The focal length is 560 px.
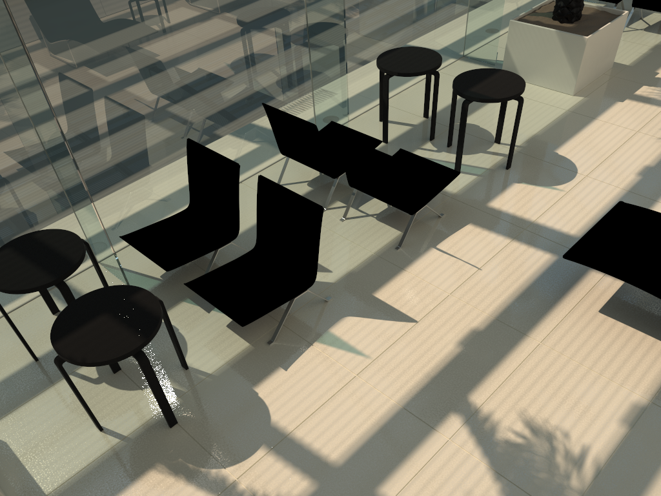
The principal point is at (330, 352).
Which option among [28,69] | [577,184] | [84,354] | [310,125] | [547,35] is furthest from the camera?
[547,35]

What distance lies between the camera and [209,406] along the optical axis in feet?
13.1

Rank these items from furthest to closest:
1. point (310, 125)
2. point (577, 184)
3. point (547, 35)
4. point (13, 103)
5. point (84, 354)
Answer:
point (547, 35), point (577, 184), point (310, 125), point (13, 103), point (84, 354)

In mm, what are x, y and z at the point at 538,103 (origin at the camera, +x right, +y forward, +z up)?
(2467, 6669, 2951)

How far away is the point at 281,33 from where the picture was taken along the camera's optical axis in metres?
5.37

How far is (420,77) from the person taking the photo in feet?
23.7

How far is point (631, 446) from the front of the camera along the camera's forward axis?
3.57 meters

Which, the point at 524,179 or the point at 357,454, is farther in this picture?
the point at 524,179

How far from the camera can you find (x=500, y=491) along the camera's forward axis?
3.42 metres

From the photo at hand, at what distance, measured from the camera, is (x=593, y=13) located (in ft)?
22.3

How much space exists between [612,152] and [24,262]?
18.5 ft

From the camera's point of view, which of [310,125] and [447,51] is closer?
[310,125]

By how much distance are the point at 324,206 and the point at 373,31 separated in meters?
2.31

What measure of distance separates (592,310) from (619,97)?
3786mm

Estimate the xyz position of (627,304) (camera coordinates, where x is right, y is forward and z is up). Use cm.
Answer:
(232, 440, 38)

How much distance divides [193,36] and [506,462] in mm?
4218

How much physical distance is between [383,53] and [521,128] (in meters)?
1.75

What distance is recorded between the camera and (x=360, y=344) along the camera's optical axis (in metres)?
4.29

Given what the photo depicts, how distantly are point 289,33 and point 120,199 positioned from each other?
7.56ft

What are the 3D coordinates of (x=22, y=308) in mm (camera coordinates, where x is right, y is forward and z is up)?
(-2622, 4797, 378)

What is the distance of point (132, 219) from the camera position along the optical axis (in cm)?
519

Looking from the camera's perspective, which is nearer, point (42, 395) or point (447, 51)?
point (42, 395)

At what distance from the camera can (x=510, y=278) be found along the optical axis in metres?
4.67
